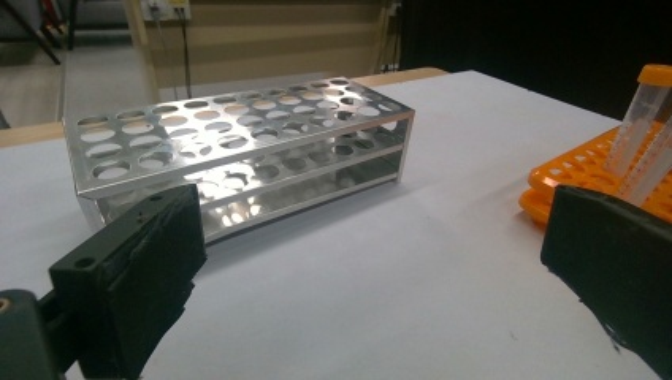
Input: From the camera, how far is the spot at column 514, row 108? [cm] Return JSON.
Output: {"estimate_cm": 52.6}
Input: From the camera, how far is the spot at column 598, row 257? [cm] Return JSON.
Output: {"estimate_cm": 7.5}
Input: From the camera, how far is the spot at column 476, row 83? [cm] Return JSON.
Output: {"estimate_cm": 62.1}
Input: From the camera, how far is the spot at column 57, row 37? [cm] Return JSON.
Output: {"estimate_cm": 329.4}
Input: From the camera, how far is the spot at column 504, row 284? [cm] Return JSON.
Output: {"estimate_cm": 23.8}
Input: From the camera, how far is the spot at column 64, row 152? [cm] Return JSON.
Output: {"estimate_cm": 34.8}
